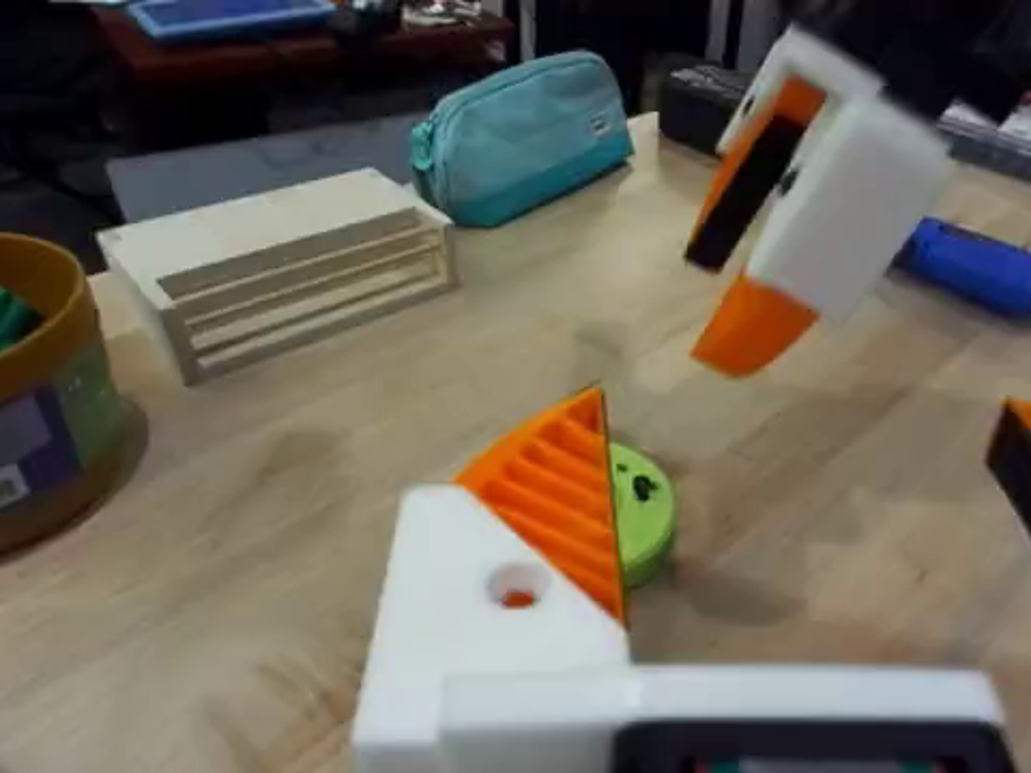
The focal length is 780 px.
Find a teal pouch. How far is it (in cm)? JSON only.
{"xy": [523, 136], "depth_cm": 63.2}
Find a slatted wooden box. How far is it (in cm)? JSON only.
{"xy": [256, 271], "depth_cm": 47.7}
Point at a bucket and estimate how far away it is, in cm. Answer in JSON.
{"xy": [37, 406], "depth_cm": 32.2}
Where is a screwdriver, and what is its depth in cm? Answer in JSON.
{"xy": [963, 260], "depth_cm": 55.9}
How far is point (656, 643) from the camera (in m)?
0.333
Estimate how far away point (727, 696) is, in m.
0.114
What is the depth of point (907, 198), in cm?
23.7
